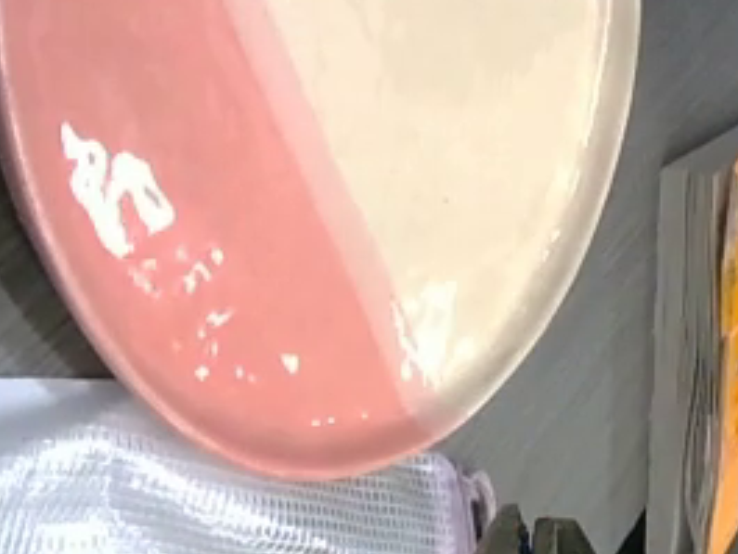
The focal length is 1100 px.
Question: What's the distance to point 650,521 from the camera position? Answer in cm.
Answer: Around 46.3 centimeters.

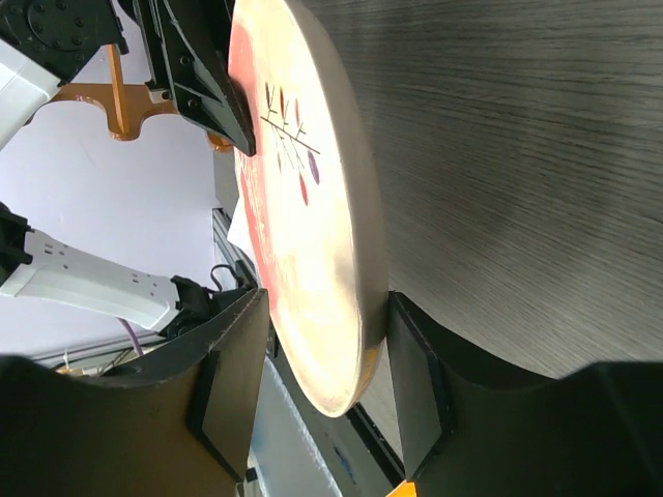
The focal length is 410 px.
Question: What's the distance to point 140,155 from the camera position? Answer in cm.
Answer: Around 75.4 centimeters.

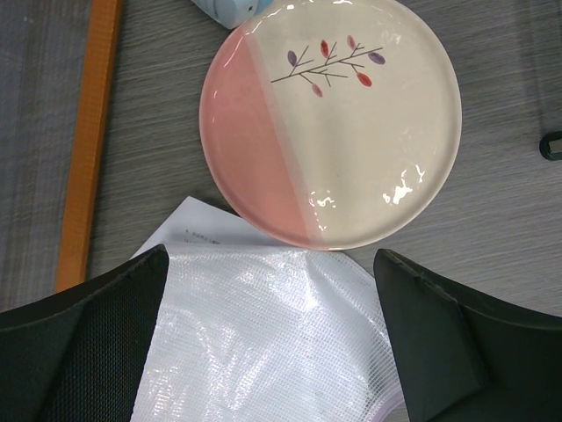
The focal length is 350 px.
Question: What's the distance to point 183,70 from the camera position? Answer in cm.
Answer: Around 29.4 centimeters.

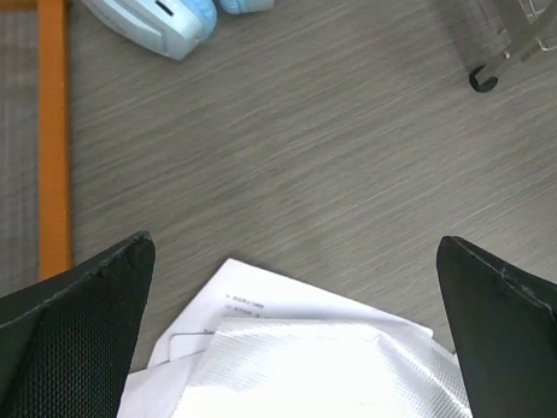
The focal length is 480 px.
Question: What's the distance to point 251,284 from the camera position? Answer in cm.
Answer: Around 38.6 centimeters.

